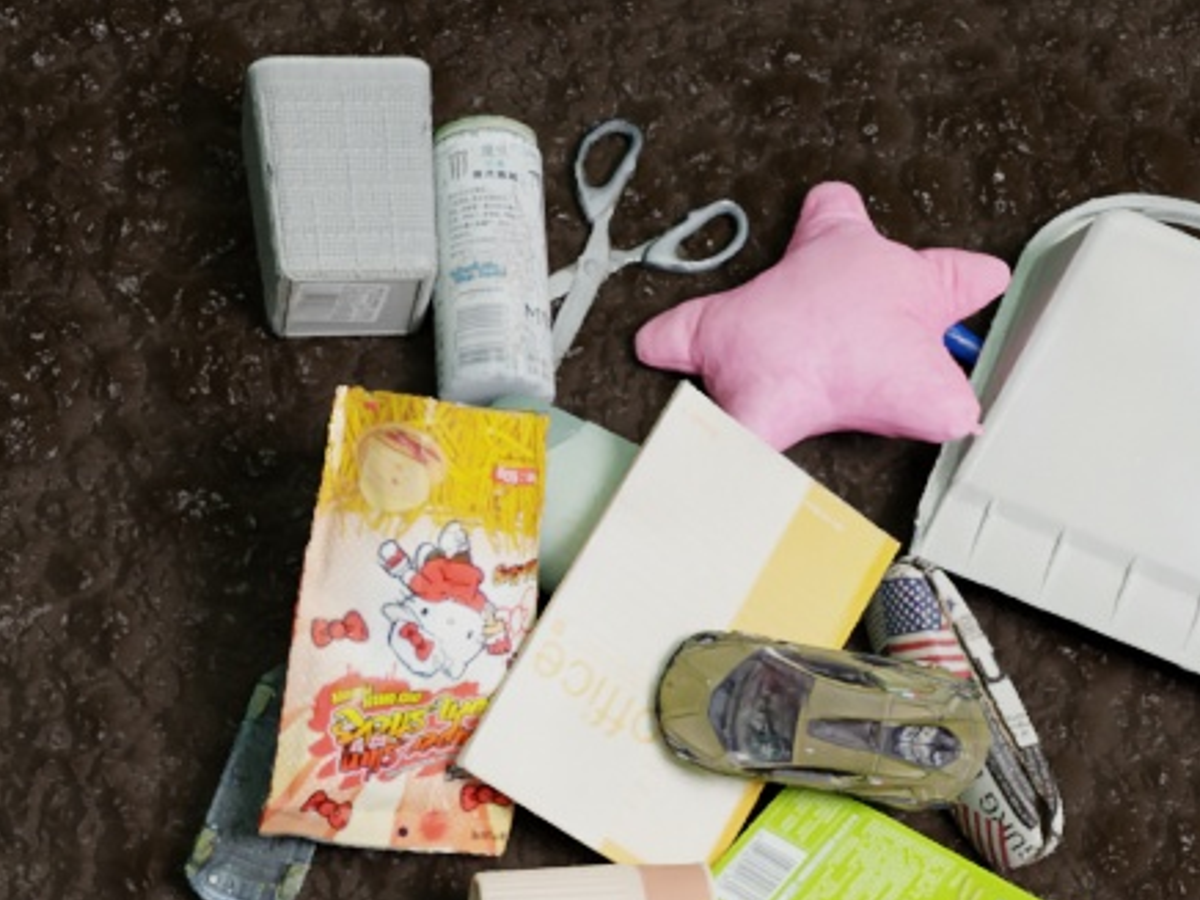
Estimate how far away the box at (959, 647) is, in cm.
123.4
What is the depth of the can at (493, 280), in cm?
126.3
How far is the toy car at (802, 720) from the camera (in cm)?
117.7
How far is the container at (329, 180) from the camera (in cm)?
125.2
